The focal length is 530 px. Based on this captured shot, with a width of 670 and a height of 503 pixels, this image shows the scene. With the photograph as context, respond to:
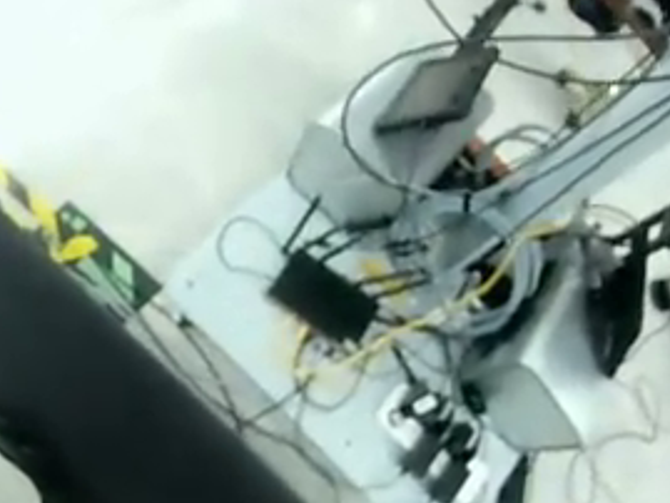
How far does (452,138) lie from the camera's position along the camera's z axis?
3.398 ft

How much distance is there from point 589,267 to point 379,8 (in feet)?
3.69

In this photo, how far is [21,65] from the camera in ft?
3.87

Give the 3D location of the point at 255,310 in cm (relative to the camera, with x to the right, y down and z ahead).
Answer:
(-15.1, 11.1, 98.6)

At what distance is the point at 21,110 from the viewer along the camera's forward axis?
3.673 feet

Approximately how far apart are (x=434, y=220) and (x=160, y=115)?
0.69m

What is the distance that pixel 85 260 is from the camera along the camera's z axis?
1.01 meters

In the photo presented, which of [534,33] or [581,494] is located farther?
[534,33]

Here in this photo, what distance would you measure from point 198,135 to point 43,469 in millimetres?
1098

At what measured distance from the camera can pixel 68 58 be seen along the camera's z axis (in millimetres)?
1230

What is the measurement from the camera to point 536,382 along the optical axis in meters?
0.89

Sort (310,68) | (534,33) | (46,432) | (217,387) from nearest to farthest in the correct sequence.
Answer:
(46,432) → (217,387) → (310,68) → (534,33)

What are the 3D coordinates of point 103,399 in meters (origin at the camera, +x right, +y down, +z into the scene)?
(-0.117, 0.074, 0.240)

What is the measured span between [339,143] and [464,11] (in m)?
1.36

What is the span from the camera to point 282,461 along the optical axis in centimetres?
94.5

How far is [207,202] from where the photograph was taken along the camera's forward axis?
1149 millimetres

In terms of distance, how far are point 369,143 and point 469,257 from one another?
30.2cm

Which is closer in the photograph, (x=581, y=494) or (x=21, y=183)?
(x=21, y=183)

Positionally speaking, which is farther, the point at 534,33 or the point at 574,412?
the point at 534,33

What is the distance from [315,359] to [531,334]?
0.42 metres

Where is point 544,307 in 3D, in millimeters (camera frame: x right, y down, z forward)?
(419, 81, 989)

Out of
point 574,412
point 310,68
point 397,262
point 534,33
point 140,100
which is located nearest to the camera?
point 574,412

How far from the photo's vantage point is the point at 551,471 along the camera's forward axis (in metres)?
1.22
